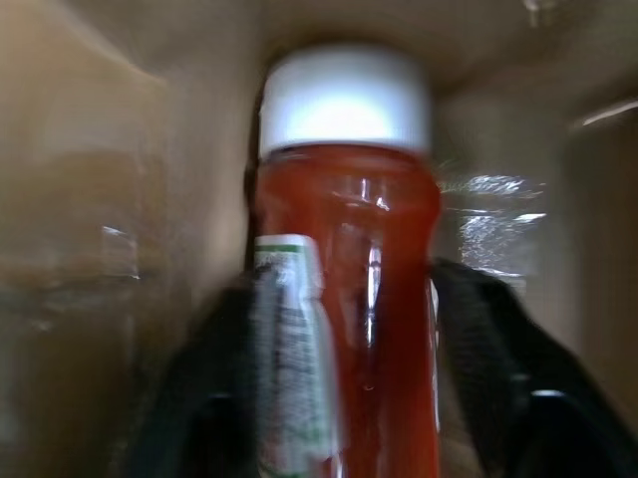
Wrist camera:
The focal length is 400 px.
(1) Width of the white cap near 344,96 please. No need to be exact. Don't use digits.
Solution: Twenty-four millimetres
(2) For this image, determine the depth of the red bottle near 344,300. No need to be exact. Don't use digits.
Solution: Ninety-five millimetres
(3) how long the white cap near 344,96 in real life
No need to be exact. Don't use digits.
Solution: Forty-three millimetres
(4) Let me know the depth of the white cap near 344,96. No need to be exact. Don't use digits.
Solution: Ninety-six millimetres
